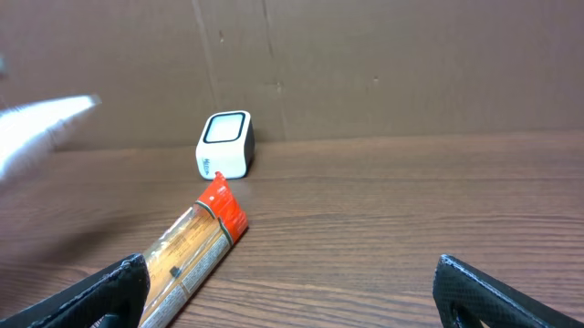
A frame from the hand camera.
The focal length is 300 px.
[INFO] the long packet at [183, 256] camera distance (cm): 29.7
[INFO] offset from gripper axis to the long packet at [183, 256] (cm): left: 10.7 / down: 13.8
